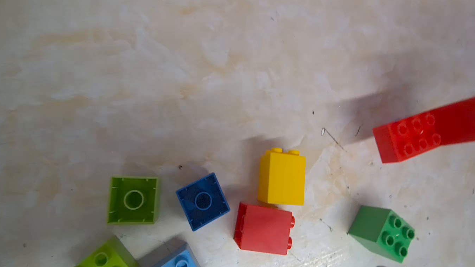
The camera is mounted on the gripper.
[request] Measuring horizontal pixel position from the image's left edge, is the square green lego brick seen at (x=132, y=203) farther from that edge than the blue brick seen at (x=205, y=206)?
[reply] no
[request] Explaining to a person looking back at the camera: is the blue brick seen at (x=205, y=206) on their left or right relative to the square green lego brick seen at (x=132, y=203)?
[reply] left
